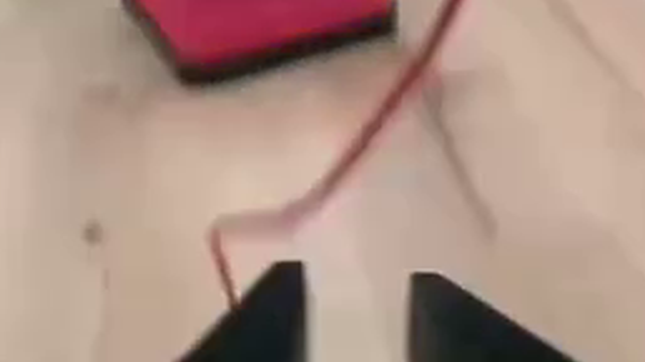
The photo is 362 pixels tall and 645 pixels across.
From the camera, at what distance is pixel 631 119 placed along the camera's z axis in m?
0.332

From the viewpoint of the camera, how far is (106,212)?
299 millimetres

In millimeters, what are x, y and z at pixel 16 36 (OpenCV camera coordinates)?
(-157, -74, 407)

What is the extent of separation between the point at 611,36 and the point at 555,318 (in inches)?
7.11

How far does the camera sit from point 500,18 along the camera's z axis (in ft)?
1.314

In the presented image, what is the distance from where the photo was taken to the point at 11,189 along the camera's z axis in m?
0.312

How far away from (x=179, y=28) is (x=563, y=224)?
0.182m

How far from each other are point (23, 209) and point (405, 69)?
17.5 cm

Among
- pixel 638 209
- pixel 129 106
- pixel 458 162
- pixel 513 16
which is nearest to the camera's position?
pixel 638 209

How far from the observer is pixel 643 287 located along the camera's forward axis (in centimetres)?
26.2

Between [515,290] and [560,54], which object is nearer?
[515,290]

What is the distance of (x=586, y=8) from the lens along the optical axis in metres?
0.406

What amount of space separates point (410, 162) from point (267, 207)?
0.196ft

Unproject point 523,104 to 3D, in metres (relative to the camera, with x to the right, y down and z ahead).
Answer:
(0.084, -0.032, 0.344)

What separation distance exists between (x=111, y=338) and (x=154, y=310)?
1.6cm

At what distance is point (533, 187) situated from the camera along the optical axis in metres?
0.302

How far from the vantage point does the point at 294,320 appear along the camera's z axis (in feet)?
0.287

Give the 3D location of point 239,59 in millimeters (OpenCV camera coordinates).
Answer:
(-37, -55, 361)

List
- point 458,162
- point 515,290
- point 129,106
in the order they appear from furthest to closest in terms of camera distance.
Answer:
point 129,106
point 458,162
point 515,290

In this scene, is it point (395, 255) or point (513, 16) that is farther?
point (513, 16)

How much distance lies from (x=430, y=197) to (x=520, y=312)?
0.200ft

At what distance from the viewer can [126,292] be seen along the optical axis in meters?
0.268

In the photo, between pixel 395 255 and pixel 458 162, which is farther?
pixel 458 162
